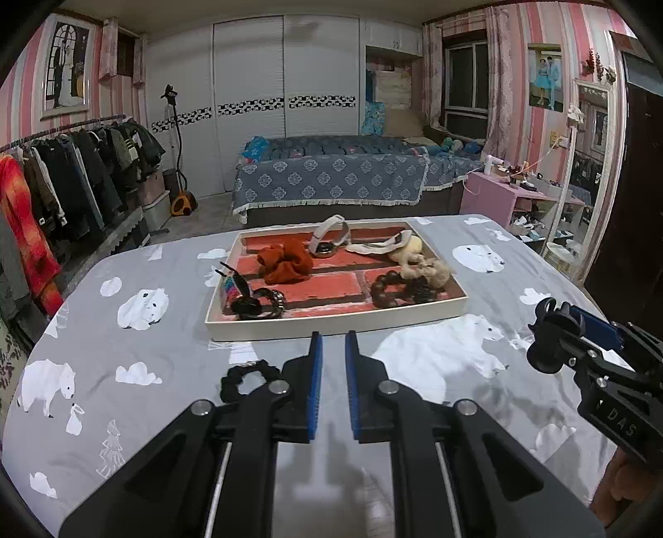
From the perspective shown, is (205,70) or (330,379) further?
(205,70)

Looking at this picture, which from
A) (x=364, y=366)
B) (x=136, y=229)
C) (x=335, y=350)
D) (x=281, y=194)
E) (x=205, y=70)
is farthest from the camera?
(x=205, y=70)

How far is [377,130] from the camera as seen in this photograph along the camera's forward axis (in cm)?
320.0

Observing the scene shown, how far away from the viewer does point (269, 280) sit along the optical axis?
37.7 centimetres

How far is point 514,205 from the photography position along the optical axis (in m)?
1.351

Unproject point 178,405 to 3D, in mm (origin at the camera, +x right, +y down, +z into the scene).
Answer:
(-165, 144, 210)

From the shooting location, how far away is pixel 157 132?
2475 millimetres

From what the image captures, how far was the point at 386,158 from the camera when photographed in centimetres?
153.1

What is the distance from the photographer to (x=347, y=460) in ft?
0.576

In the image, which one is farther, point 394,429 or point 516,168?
point 516,168

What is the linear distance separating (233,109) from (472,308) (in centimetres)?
352.1

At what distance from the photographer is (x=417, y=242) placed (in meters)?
0.408

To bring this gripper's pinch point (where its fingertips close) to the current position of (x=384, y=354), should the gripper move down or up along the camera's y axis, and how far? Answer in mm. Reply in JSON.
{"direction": "down", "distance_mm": 59}

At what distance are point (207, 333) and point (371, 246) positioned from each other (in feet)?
1.000

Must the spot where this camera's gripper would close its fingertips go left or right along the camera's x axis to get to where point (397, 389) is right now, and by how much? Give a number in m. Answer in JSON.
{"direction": "right", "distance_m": 0.021}

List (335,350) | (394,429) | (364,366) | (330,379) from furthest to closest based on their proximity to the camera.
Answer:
(335,350) → (330,379) → (364,366) → (394,429)

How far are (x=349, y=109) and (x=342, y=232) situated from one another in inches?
131.64

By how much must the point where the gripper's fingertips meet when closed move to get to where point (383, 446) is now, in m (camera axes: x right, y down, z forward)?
(0.046, 0.120, 0.054)

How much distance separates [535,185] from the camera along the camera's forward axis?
1.481 meters

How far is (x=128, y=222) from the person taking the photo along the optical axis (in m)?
1.735

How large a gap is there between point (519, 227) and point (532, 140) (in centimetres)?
97.9

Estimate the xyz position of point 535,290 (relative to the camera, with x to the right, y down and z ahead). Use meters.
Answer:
(0.355, 0.032, 0.342)

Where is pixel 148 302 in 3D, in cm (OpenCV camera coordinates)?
(-30.0, 5.1, 33.8)

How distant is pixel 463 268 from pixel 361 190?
4.299 feet

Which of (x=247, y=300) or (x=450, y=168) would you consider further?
(x=450, y=168)

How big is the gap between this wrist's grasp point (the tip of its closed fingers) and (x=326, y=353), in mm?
158

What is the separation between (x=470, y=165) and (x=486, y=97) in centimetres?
141.8
